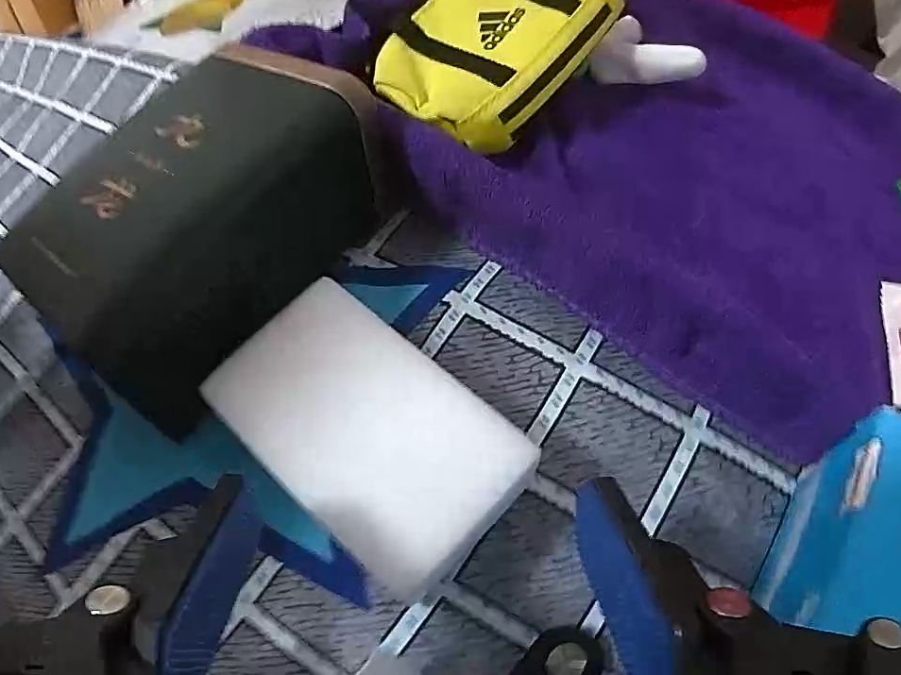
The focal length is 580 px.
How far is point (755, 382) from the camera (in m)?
0.145
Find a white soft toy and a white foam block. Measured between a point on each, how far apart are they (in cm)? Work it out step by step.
White soft toy: pixel (623, 61), depth ≈ 23.0 cm
White foam block: pixel (371, 436), depth ≈ 14.0 cm
Offset across the image ≈ 18.1 cm
Depth offset = 23.0 - 14.0 = 9.0 cm
Distance = sqrt(offset across the image^2 + depth offset^2) = sqrt(18.1^2 + 9.0^2) = 20.2 cm
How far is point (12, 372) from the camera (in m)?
0.196
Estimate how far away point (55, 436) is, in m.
0.183
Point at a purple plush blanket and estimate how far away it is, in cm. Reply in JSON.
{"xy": [723, 223], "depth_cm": 20.0}
